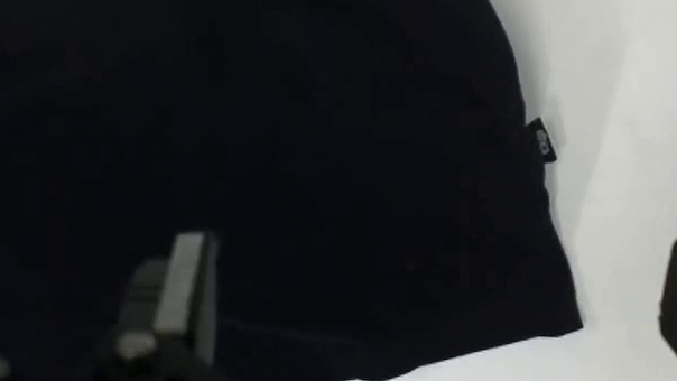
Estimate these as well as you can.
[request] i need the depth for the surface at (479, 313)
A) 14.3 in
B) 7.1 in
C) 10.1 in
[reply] A
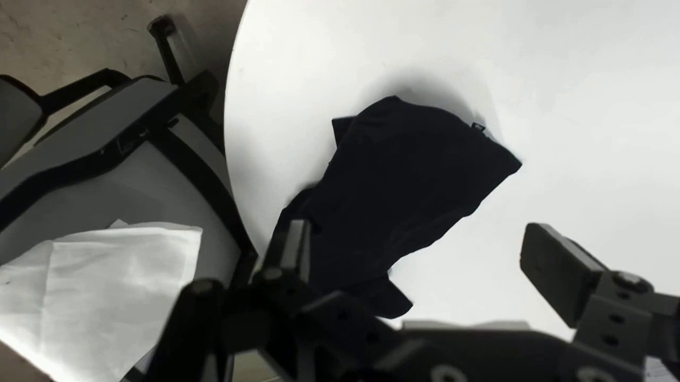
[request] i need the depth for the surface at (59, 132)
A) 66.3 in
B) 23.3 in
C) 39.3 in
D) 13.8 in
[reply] B
